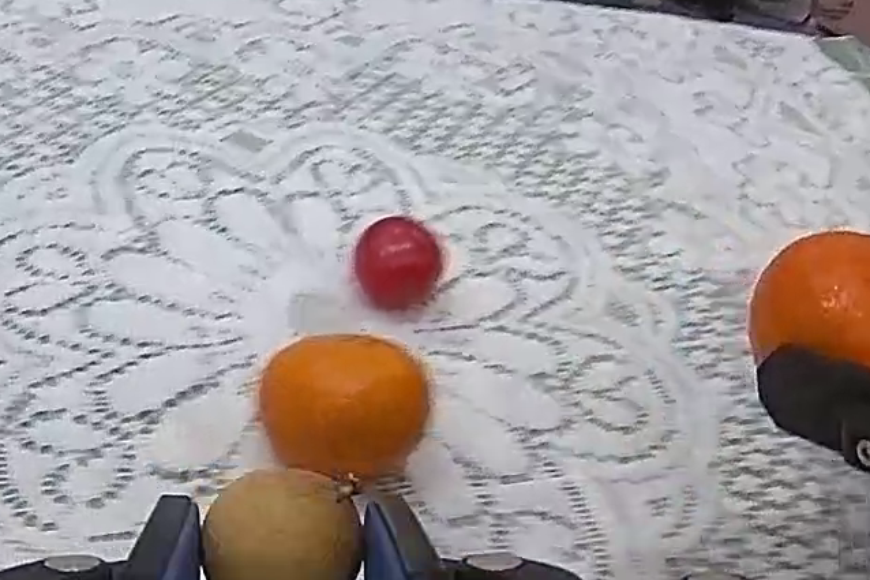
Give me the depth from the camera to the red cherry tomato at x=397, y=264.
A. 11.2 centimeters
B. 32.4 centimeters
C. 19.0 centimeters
B.
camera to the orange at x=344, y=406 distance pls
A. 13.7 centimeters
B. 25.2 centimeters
B.
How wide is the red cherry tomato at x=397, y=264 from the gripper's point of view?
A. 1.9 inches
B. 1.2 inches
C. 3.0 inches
B.
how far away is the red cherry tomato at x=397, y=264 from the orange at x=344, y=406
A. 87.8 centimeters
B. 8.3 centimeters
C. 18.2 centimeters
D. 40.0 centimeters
B.
